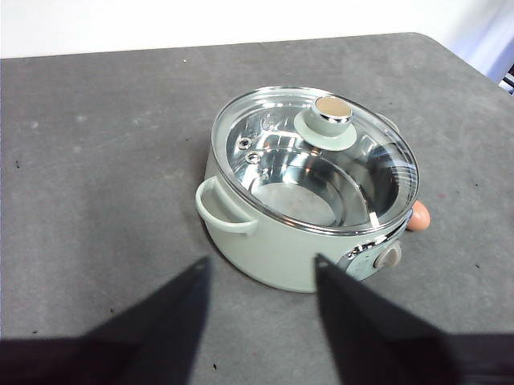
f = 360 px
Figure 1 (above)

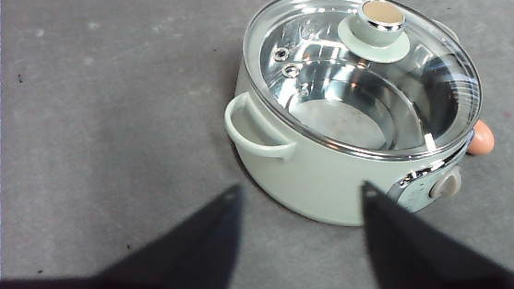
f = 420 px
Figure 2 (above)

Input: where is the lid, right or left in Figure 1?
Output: Right
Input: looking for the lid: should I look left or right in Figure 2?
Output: Right
